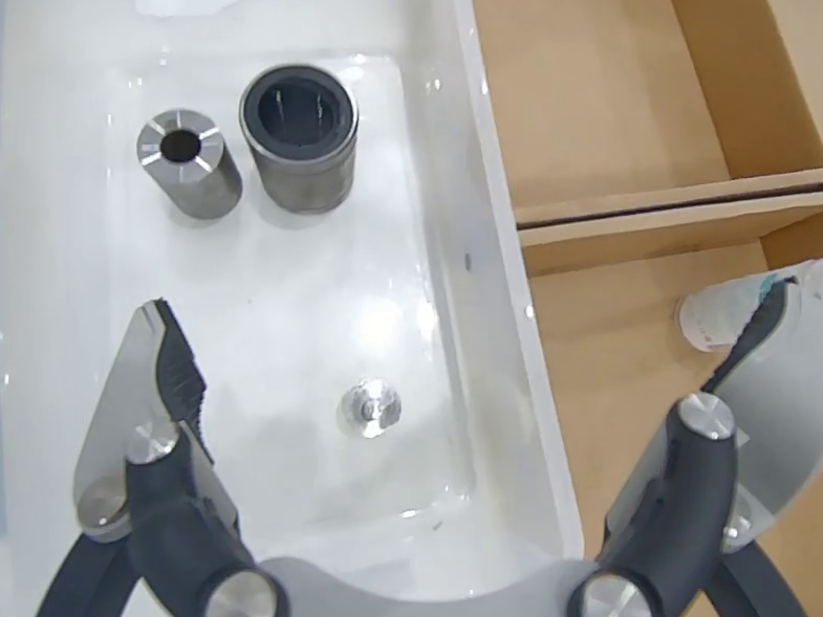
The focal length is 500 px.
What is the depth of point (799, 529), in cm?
29.7
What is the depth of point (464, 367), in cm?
27.9
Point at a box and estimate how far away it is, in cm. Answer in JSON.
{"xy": [694, 28], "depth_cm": 35.4}
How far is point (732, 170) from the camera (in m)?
0.34
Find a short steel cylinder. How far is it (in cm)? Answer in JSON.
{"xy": [298, 120], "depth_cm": 24.5}
